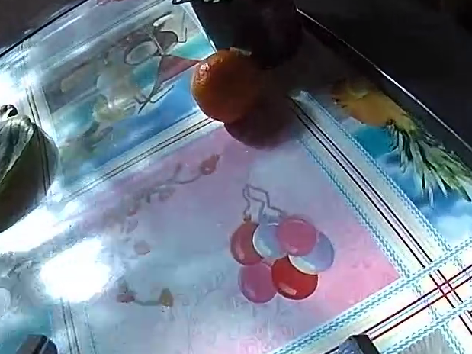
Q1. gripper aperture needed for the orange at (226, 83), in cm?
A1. 3.7 cm

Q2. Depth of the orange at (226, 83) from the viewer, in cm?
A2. 22.8 cm

